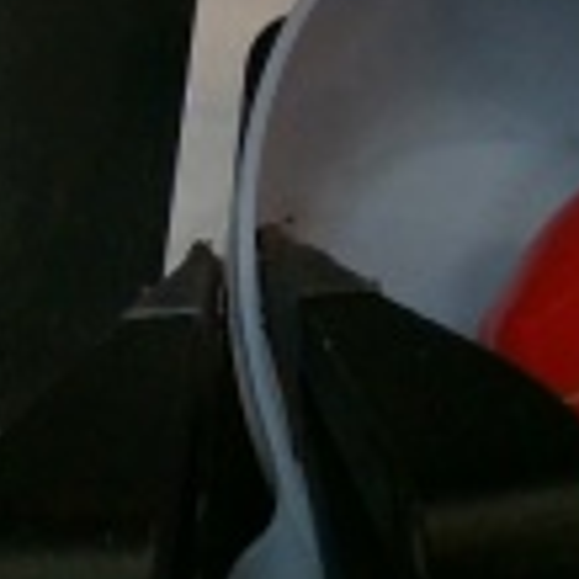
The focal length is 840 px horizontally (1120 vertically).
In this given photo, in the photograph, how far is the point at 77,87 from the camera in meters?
0.23

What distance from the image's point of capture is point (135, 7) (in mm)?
239

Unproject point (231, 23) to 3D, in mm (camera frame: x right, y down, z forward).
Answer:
(-15, -50, 206)

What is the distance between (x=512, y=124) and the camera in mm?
173

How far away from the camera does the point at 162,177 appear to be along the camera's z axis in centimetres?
23.0

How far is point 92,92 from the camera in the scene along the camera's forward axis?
0.757 ft

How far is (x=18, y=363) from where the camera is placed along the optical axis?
21.3 cm

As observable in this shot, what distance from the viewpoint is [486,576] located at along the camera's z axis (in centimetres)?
7.6

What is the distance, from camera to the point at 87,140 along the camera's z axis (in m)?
0.23

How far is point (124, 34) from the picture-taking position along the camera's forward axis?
23.6 centimetres
